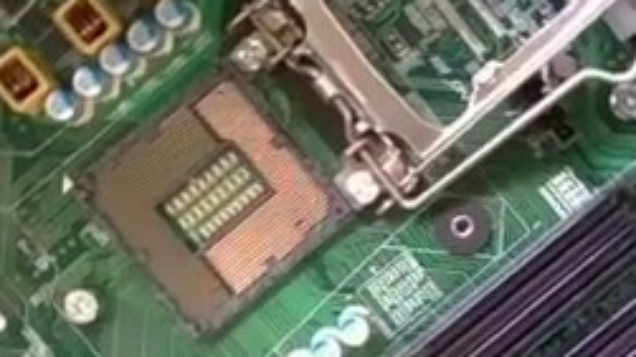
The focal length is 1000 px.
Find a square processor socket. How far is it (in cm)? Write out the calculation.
Pixel: (206, 193)
Endpoints: (148, 126), (278, 278)
Span in the image = sqrt((278 - 148)^2 + (278 - 126)^2) = 200 px
True span: about 4.1 cm
Depth = focal length * true span / span in the image = 1000 * 4.1 / 200 = 20.5 cm
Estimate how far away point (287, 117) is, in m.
0.209
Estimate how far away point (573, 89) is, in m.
0.209
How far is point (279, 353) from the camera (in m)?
0.212
